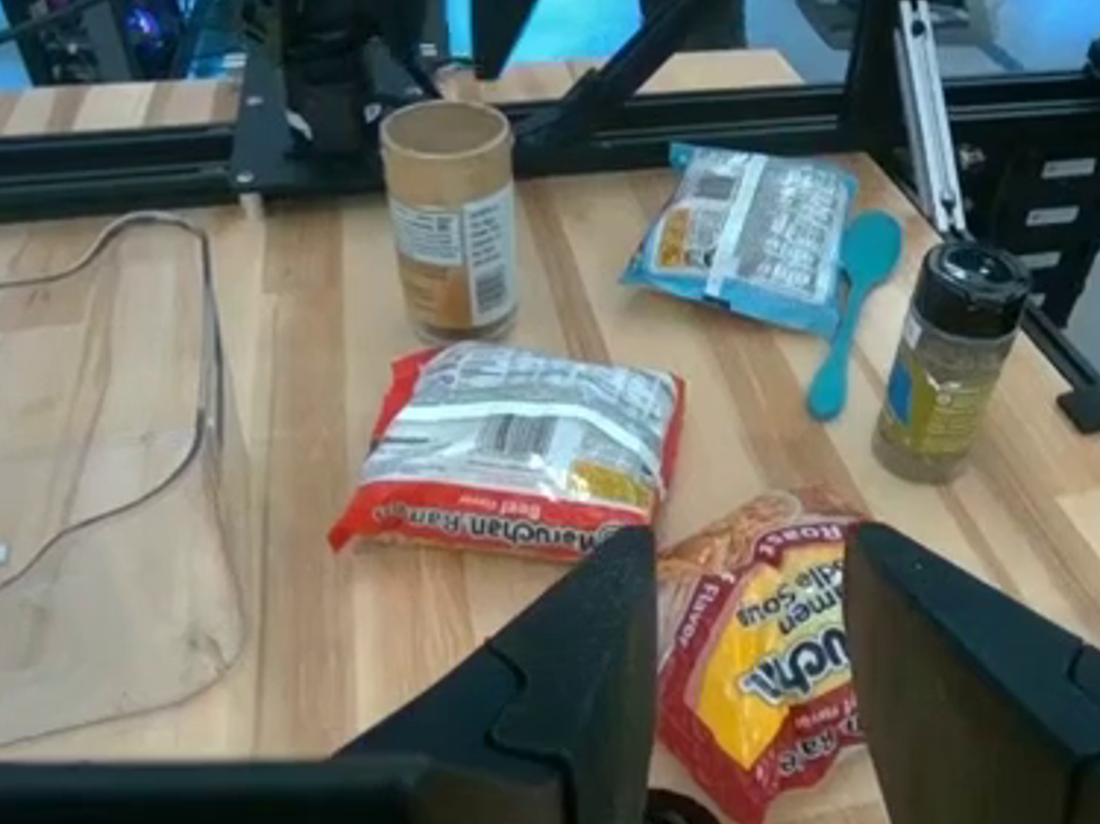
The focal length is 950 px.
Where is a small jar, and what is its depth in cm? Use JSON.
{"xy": [975, 280], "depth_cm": 37.8}
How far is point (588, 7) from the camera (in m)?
3.00
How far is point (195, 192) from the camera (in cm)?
57.4
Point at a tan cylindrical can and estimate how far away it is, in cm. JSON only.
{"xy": [447, 139], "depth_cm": 45.3}
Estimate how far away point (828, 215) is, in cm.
54.0
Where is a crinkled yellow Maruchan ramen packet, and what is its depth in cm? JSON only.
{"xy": [761, 722], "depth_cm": 29.4}
